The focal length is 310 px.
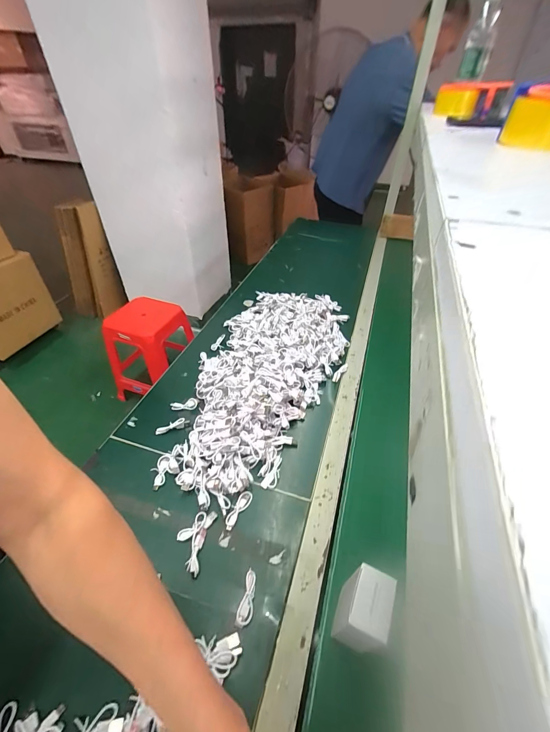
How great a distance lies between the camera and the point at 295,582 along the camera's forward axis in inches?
16.97

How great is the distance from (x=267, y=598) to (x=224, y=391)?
34.4 centimetres

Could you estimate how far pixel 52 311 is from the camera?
1.930 m

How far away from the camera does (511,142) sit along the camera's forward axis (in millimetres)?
423

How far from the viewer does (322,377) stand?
0.728m

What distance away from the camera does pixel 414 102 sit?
1228mm

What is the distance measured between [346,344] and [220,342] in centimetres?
33.0

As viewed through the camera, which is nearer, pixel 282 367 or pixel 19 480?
pixel 19 480

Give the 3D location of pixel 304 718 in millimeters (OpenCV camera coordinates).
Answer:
(32, 389, 345)

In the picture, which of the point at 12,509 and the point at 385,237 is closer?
the point at 12,509

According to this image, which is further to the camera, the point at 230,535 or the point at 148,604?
the point at 230,535

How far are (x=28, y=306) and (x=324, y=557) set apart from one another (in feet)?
7.186

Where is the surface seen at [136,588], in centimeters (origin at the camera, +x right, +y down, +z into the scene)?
(-11.4, 18.3, 25.8)

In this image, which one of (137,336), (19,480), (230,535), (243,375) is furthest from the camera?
(137,336)

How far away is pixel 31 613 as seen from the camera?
402mm

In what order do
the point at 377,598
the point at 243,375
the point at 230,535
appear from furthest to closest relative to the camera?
the point at 243,375 > the point at 230,535 > the point at 377,598

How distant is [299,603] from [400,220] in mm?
1413

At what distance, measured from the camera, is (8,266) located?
178.5cm

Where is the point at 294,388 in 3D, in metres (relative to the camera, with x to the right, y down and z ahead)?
(0.040, 0.047, 0.662)

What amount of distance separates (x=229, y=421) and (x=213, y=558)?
20.6cm

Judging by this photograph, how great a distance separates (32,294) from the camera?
187.7cm

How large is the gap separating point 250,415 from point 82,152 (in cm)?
225.8

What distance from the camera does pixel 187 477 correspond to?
0.537 m
